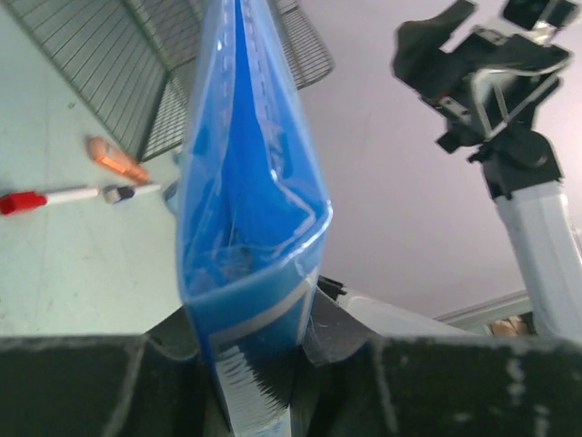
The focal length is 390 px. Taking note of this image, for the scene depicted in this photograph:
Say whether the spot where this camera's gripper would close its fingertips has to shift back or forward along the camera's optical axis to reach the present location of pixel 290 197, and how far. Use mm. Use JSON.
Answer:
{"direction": "back", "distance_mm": 73}

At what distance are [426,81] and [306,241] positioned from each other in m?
0.394

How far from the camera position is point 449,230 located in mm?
788

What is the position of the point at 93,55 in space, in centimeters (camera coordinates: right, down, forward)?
(-23.0, -18.9, 43.9)

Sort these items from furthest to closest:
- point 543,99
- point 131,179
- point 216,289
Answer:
point 543,99 → point 131,179 → point 216,289

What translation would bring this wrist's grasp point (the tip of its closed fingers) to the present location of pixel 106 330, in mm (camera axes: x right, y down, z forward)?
(-137, 71, 153)

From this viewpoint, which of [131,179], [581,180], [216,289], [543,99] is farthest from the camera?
[581,180]

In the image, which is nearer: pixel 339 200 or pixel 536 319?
pixel 536 319

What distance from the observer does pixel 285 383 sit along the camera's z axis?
0.091 metres

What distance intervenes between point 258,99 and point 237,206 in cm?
2.1

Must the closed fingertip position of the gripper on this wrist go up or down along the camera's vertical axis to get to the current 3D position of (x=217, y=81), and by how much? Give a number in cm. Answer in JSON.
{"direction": "up", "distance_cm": 4.3}

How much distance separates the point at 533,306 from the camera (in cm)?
46.2

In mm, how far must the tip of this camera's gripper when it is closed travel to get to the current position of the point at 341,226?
661

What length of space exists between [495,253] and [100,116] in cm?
74.1

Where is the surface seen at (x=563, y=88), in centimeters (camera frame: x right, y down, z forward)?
(47.2, -22.5, 70.1)

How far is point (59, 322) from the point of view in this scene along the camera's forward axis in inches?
10.25

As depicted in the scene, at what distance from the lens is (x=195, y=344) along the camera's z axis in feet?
0.227

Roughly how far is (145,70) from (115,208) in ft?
0.952

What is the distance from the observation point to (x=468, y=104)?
401mm

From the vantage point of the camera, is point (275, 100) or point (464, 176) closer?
point (275, 100)

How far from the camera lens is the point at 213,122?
7.2cm

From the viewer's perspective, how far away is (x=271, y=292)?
0.233 ft

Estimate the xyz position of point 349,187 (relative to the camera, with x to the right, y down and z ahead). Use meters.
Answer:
(0.114, -0.062, 0.781)

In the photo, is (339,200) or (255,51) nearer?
(255,51)

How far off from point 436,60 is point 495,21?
0.078m

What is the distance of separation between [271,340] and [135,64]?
0.566 m

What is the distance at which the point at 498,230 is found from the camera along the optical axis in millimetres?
781
